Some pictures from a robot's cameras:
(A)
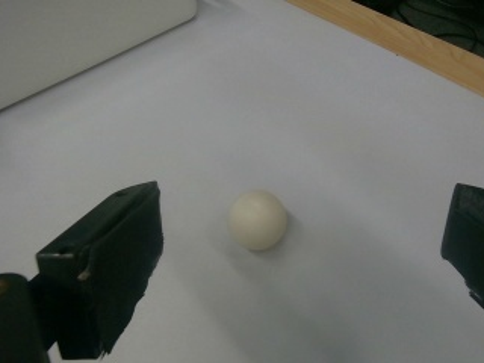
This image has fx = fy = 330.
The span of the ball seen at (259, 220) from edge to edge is 4.0 cm.
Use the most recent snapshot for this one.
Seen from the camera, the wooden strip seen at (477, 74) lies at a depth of 37.0 cm.
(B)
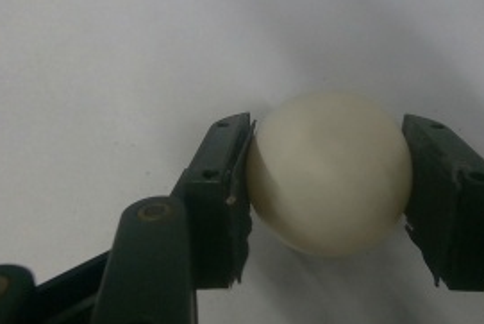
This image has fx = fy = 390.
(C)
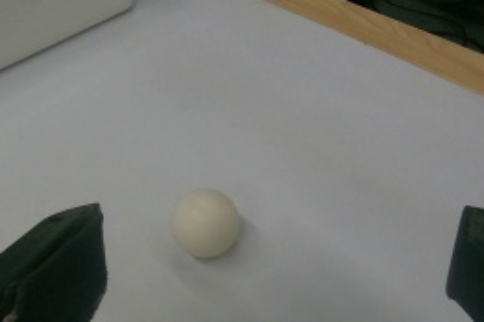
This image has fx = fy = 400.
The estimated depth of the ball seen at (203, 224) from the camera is 21.9 cm.
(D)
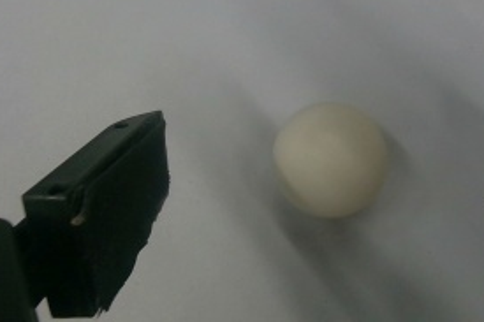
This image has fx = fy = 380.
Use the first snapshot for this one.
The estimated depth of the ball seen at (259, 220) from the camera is 20.7 cm.
